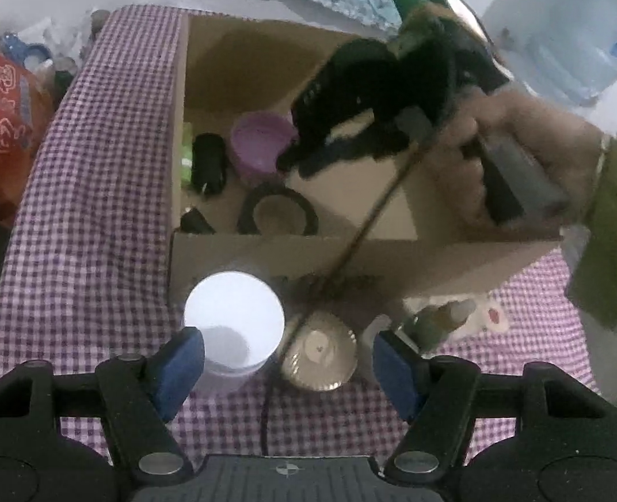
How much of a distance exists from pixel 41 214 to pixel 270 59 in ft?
0.798

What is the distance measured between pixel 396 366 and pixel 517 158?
0.510 feet

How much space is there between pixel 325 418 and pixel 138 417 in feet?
0.820

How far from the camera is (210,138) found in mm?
376

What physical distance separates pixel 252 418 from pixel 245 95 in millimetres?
294

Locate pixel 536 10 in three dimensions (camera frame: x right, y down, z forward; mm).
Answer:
(637, -651, 931)

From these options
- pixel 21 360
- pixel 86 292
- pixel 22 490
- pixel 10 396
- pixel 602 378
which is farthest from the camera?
pixel 602 378

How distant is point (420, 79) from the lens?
9.52 inches

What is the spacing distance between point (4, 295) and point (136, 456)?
28.1 cm

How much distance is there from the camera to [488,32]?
102.1 centimetres

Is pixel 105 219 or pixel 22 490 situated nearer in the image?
pixel 22 490

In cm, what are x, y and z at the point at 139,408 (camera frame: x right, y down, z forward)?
(-3.4, 3.2, 7.8)

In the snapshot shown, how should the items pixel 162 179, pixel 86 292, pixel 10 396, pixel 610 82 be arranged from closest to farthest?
pixel 10 396 < pixel 86 292 < pixel 162 179 < pixel 610 82

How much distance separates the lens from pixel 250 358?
0.205 metres

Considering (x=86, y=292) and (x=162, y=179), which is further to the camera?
(x=162, y=179)

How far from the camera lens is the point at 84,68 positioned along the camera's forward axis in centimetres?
38.6

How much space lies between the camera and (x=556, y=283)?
1.489ft

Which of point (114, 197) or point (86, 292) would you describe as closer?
point (86, 292)

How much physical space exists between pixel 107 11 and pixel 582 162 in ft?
3.272

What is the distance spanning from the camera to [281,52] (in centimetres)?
36.3

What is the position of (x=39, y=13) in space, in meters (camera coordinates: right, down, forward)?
(-0.676, -0.597, 0.813)

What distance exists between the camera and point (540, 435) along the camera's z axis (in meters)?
0.066

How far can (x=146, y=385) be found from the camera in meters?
0.094
